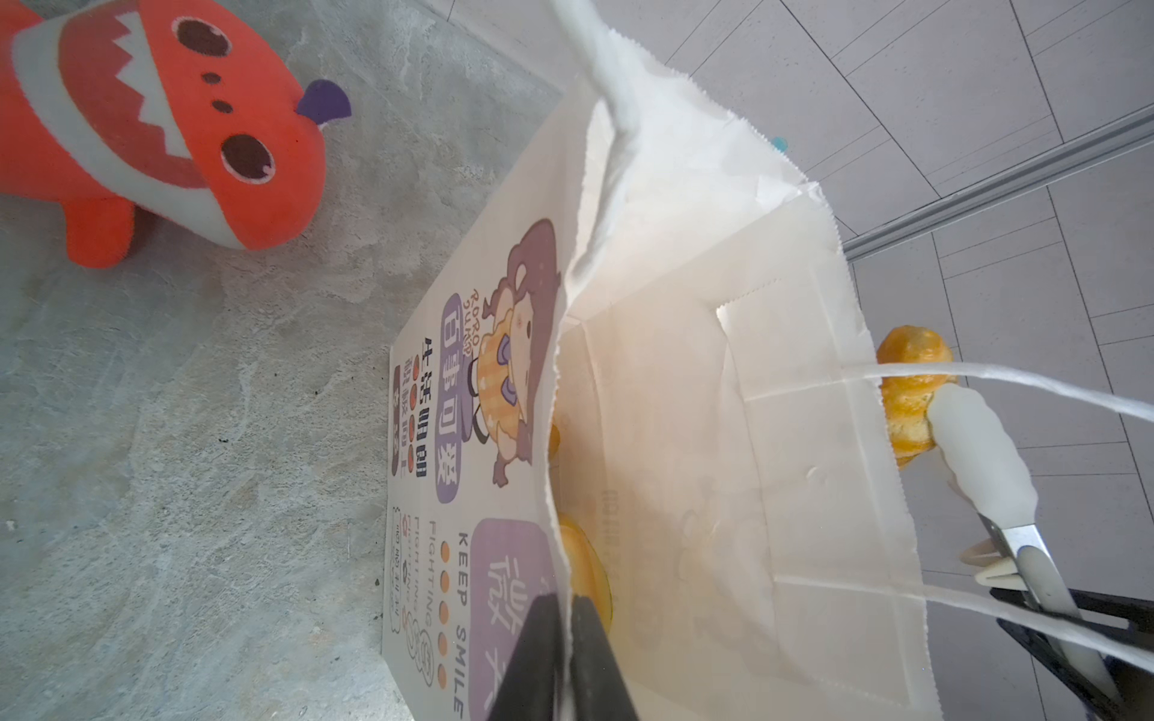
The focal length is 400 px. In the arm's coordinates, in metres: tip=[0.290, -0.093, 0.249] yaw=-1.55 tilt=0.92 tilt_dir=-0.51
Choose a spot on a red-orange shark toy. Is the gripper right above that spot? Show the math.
Red-orange shark toy: at (158, 111)
Going straight down, the gripper lands at: (497, 582)
Gap right in the picture ≈ -0.134 m
Gap up in the picture ≈ 0.192 m
Picture right, in the arm's axes = (cos(yaw), sin(yaw)) = (cos(-1.55), sin(-1.55)) = (0.021, -1.000)
Picture up, in the arm's axes = (-sin(yaw), cos(yaw)) = (1.000, 0.021)
Move = gap right × picture right + gap up × picture up = -0.134 × (0.021, -1.000) + 0.192 × (1.000, 0.021) = (0.189, 0.138) m
Goal = tip + move = (0.290, -0.093) + (0.189, 0.138) = (0.479, 0.045) m
Distance to move = √(0.189² + 0.138²) = 0.234 m
Lined up (within 0.02 m)? 0.234 ≥ 0.02, so no
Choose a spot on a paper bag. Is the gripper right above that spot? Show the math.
Paper bag: at (727, 484)
Going straight down, the gripper lands at: (497, 582)
Gap right in the picture ≈ 0.146 m
Gap up in the picture ≈ 0.029 m
Picture right, in the arm's axes = (cos(yaw), sin(yaw)) = (cos(-1.55), sin(-1.55)) = (0.021, -1.000)
Picture up, in the arm's axes = (-sin(yaw), cos(yaw)) = (1.000, 0.021)
Move = gap right × picture right + gap up × picture up = 0.146 × (0.021, -1.000) + 0.029 × (1.000, 0.021) = (0.032, -0.145) m
Goal = tip + move = (0.290, -0.093) + (0.032, -0.145) = (0.322, -0.238) m
Distance to move = √(0.032² + (-0.145)²) = 0.148 m
Lined up (within 0.02 m)? 0.148 ≥ 0.02, so no
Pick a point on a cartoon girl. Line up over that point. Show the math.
Cartoon girl: at (514, 349)
Going straight down, the gripper lands at: (497, 582)
Gap right in the picture ≈ -0.007 m (measured in the arm's xy plane; from this camera angle, the point appears right of the landing spot)
Gap up in the picture ≈ 0.062 m
Picture right, in the arm's axes = (cos(yaw), sin(yaw)) = (cos(-1.55), sin(-1.55)) = (0.021, -1.000)
Picture up, in the arm's axes = (-sin(yaw), cos(yaw)) = (1.000, 0.021)
Move = gap right × picture right + gap up × picture up = -0.007 × (0.021, -1.000) + 0.062 × (1.000, 0.021) = (0.062, 0.008) m
Goal = tip + move = (0.290, -0.093) + (0.062, 0.008) = (0.352, -0.085) m
Distance to move = √(0.062² + 0.008²) = 0.063 m
Lined up to begin with (within 0.02 m)? 0.063 ≥ 0.02, so no
